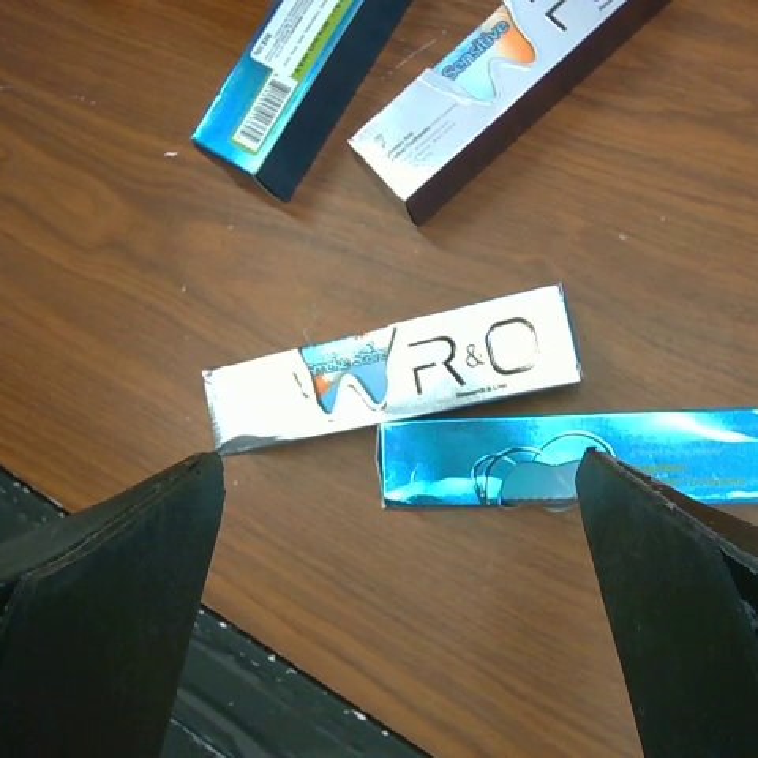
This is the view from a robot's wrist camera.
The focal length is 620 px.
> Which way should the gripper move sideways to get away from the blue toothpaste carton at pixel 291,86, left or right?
Right.
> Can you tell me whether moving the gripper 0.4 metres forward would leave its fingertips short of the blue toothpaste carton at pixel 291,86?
Nope.
